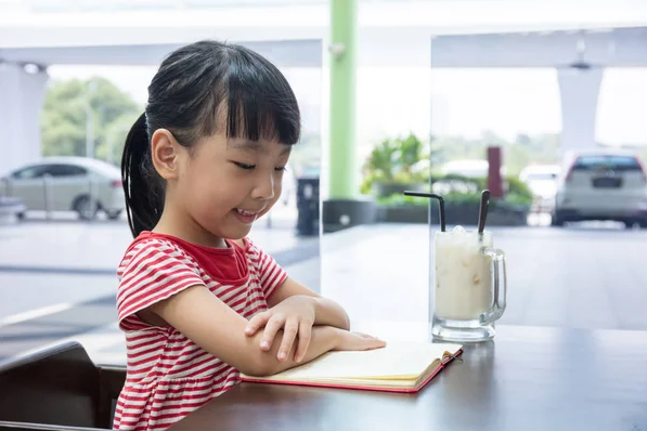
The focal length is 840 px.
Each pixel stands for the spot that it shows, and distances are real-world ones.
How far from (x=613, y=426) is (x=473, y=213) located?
9.56ft

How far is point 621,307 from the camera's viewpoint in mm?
4030

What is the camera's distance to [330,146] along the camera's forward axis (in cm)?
699

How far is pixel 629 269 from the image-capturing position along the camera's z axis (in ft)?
13.2

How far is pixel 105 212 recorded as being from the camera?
23.2 feet

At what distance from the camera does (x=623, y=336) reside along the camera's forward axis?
1244mm

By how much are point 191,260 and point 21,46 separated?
685 centimetres

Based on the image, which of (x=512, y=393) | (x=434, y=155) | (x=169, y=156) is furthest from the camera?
(x=434, y=155)

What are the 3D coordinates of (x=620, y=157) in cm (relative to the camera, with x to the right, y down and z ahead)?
(148, -29, 419)

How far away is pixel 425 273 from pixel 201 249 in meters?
5.60

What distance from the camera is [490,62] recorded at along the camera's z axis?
3.75 m

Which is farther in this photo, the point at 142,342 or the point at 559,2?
the point at 559,2

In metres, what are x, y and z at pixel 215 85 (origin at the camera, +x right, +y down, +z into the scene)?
(-0.13, -0.16, 1.03)

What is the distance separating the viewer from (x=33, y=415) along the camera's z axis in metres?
1.05

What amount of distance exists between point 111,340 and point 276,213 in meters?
2.71

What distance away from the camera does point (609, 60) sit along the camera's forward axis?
13.4ft

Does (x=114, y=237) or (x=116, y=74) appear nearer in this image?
(x=116, y=74)

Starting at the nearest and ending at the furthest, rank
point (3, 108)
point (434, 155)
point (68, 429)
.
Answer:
1. point (68, 429)
2. point (434, 155)
3. point (3, 108)

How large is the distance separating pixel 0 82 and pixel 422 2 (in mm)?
3768

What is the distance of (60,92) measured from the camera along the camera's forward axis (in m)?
6.36

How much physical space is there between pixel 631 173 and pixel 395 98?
8.00 m

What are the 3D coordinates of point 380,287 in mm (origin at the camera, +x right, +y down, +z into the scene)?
(394, 494, 5765)
